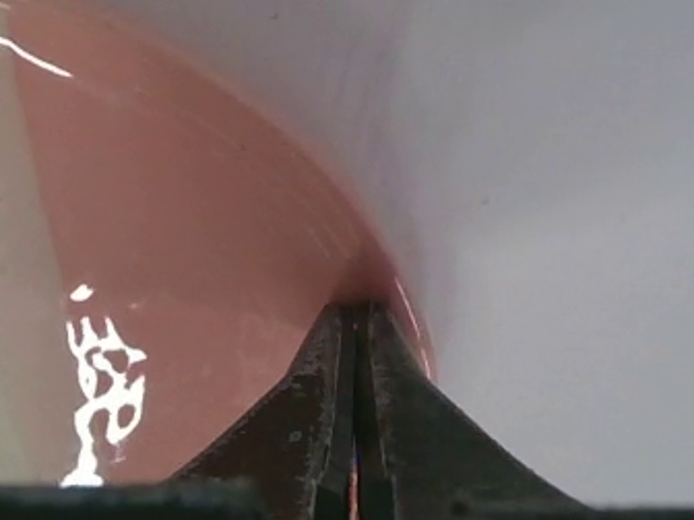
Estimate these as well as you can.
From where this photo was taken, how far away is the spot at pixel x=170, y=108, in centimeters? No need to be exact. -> 12 cm
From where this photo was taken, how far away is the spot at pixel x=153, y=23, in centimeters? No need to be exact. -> 12 cm
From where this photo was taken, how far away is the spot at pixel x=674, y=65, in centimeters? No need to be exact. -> 14 cm
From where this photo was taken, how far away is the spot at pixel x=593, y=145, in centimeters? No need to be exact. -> 15 cm
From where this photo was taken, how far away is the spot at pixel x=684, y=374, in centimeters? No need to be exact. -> 20 cm
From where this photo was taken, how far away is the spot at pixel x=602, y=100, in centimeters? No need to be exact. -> 14 cm
